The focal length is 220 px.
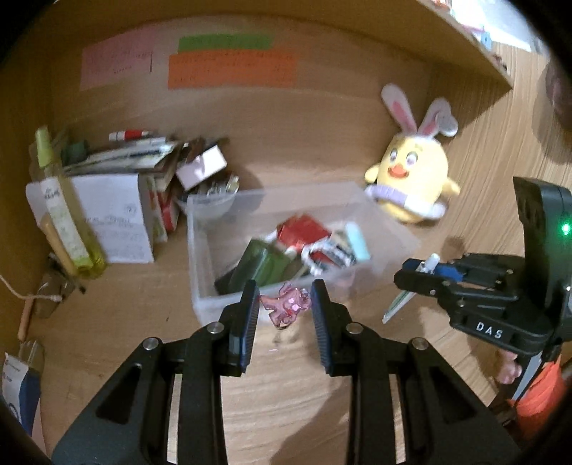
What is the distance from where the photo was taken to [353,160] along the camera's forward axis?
43.5 cm

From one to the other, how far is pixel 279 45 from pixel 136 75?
9.32 inches

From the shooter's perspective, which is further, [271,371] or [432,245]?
[432,245]

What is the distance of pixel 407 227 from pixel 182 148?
0.444 metres

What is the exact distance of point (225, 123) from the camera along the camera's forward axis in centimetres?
32.5

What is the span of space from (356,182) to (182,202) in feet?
1.205

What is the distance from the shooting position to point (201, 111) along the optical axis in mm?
300

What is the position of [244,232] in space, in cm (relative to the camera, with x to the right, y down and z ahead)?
(-6.2, 0.1, 32.3)

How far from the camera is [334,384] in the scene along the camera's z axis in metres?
0.172

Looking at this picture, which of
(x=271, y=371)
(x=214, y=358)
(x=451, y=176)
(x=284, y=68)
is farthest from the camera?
(x=451, y=176)

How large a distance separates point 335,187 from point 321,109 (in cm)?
15.4

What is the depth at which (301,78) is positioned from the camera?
0.306m

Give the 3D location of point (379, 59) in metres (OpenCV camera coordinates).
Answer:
(0.180, -0.333, 0.298)

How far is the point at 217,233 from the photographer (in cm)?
30.7

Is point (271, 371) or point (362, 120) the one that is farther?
point (362, 120)

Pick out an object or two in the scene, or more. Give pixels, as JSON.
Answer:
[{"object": "orange-red sleeve", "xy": [536, 393]}]

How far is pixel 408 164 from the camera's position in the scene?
0.337 m

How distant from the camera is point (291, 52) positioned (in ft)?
0.889
